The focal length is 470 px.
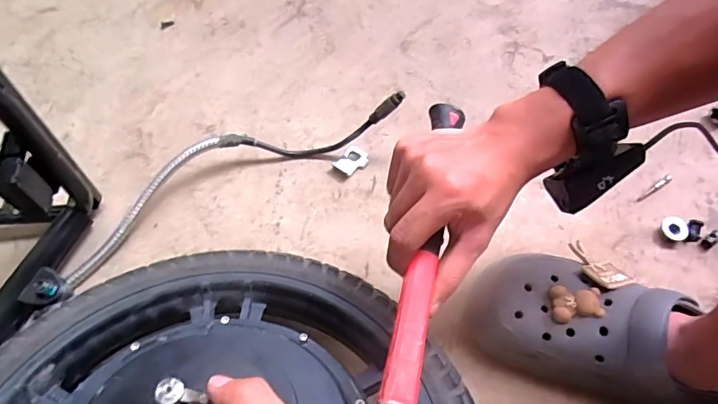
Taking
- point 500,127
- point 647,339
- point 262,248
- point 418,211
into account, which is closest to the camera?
point 418,211

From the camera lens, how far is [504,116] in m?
0.34

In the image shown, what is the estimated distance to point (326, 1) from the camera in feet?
2.20

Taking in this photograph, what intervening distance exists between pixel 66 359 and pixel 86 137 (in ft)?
0.99

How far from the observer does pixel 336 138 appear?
1.873 feet

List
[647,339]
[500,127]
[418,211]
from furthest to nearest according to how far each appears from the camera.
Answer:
[647,339], [500,127], [418,211]

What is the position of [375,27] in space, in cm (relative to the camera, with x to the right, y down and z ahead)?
(2.2, -24.2, 65.7)

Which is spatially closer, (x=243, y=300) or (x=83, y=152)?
(x=243, y=300)

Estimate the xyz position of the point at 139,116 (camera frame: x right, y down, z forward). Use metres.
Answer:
(-0.271, -0.106, 0.587)

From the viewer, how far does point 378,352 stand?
383mm

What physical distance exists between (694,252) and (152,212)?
58.9cm

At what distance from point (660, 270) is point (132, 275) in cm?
52.3

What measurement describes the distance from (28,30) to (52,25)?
3.0 cm

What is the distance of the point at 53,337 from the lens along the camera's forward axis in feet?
1.20

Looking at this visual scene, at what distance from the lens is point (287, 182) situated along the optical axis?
0.55 metres

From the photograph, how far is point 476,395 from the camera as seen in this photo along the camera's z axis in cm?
44.4

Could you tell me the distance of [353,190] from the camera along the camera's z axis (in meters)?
0.54

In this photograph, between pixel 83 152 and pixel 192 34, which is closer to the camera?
pixel 83 152

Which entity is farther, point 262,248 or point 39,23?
point 39,23

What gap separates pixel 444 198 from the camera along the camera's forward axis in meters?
0.29

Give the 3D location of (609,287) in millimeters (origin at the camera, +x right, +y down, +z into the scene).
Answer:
(225, 76, 426)

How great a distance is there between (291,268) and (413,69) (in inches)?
13.10

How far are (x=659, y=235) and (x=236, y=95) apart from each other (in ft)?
1.70
